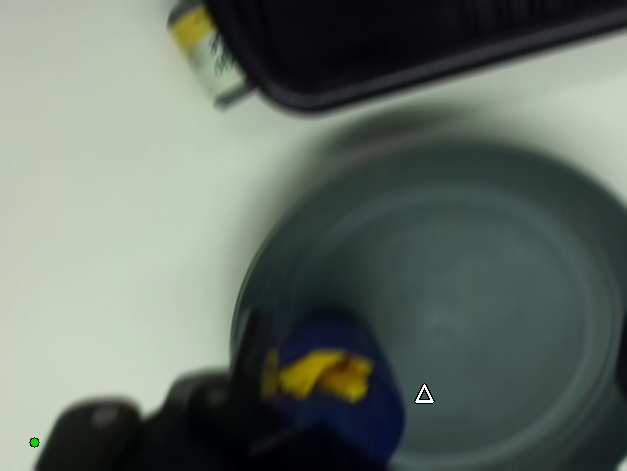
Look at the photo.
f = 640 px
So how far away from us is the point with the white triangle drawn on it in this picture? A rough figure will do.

~40 centimeters

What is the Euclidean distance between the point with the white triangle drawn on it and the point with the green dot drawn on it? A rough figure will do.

~26 centimeters

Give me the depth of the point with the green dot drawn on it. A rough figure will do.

~42 centimeters

